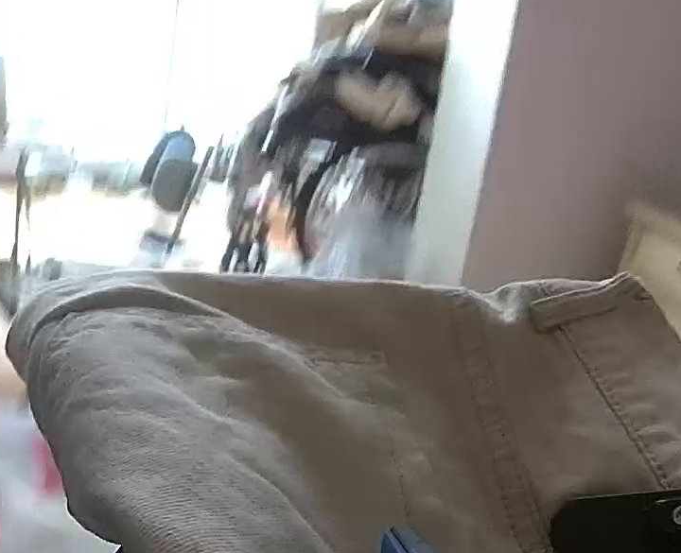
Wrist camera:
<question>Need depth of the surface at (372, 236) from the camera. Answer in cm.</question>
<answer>Close to 190.4 centimetres.</answer>
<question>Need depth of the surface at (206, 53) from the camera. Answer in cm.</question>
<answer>Close to 276.3 centimetres.</answer>
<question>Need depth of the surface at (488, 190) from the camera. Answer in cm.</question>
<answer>Close to 161.0 centimetres.</answer>
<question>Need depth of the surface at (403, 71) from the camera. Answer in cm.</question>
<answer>Close to 184.0 centimetres.</answer>
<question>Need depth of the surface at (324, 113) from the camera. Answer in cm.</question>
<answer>Close to 191.4 centimetres.</answer>
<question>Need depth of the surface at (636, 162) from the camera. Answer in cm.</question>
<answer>Close to 164.0 centimetres.</answer>
